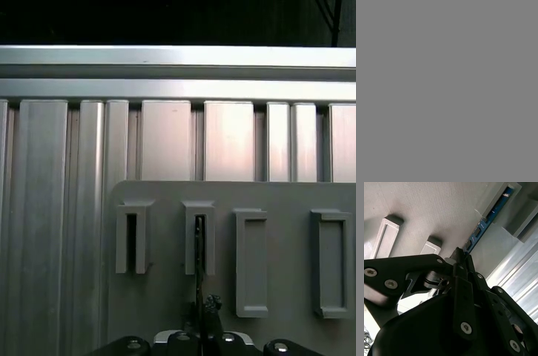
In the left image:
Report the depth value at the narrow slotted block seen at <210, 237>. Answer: About 154 millimetres.
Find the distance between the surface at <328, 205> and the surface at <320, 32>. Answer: About 1041 millimetres.
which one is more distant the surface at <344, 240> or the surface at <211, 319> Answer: The surface at <344, 240>.
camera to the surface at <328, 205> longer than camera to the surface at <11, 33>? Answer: No.
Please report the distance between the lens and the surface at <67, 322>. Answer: About 177 millimetres.
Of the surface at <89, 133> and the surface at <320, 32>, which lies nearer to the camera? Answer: The surface at <89, 133>.
